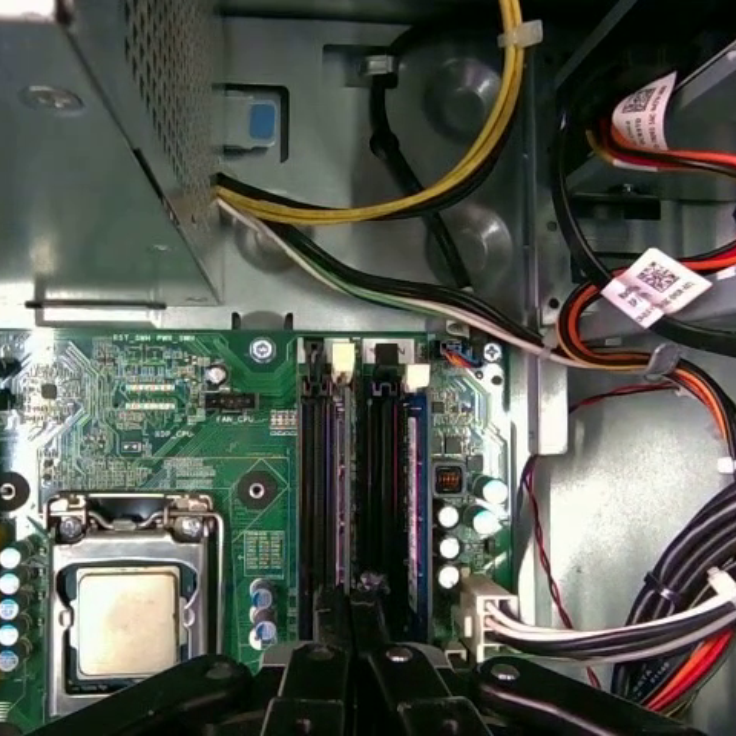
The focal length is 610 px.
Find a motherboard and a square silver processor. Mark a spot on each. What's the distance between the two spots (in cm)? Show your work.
Motherboard: at (68, 512), depth ≈ 18.1 cm
Square silver processor: at (129, 609), depth ≈ 17.9 cm
Difference in the image plane ≈ 3.4 cm
Depth difference = 18.1 − 17.9 = 0.2 cm
Total distance = √(difference in the image plane² + depth difference²) = √(3.4² + 0.2²) = 3.4 cm
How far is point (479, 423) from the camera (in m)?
0.193
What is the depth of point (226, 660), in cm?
9.8
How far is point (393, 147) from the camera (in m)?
0.204
